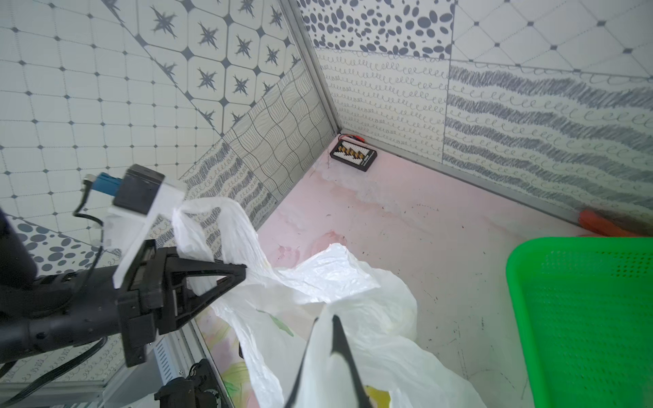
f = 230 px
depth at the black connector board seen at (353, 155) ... 28.1 inches.
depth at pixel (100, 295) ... 7.4 inches.
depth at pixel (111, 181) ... 7.2 inches.
